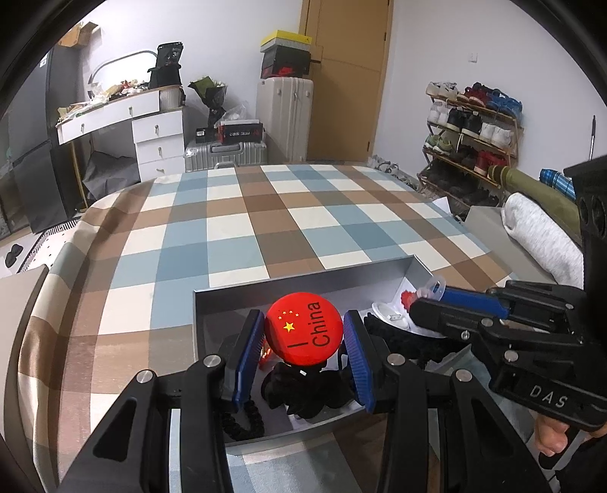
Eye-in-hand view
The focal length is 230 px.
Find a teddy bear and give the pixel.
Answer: I can't find the teddy bear in this picture.
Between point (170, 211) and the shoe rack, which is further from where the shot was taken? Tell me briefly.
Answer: The shoe rack is more distant.
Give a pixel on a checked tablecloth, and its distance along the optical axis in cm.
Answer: (265, 220), 34 cm
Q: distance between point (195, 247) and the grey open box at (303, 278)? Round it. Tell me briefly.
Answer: Best guess: 18 cm.
